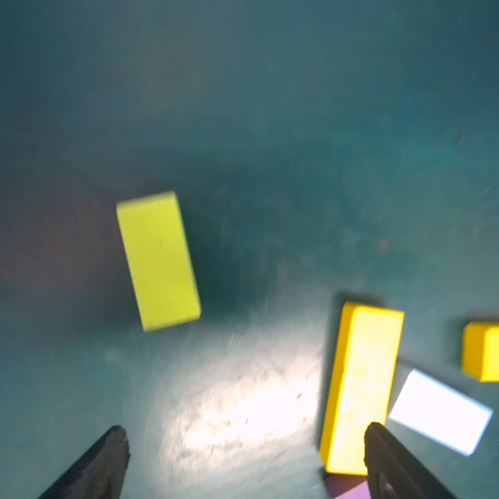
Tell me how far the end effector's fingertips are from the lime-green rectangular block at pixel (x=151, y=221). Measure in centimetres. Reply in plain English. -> Distance from the fingertips to the lime-green rectangular block at pixel (x=151, y=221): 9.5 cm.
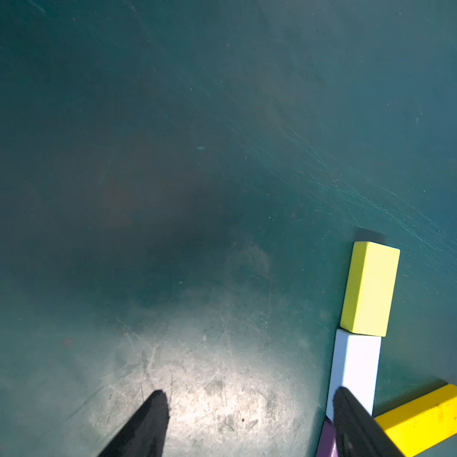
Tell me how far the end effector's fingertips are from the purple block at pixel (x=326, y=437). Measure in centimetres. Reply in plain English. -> Distance from the fingertips to the purple block at pixel (x=326, y=437): 12.5 cm.
